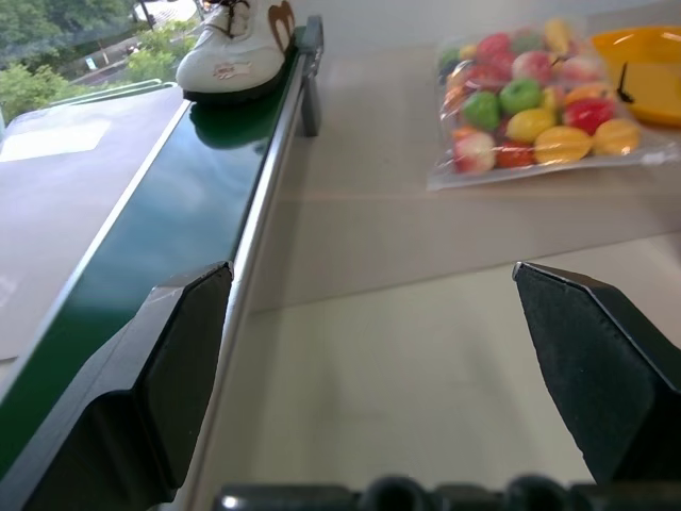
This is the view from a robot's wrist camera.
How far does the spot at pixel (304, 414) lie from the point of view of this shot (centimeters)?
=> I'd say 20.2 cm.
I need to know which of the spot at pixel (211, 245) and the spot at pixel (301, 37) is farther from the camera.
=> The spot at pixel (301, 37) sits farther back.
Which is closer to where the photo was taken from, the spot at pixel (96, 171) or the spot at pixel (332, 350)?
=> The spot at pixel (332, 350), by the look of it.
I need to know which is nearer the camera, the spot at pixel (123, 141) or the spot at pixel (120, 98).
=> The spot at pixel (123, 141) sits closer.
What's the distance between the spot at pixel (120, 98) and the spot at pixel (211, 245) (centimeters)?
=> Just about 44.3 cm.
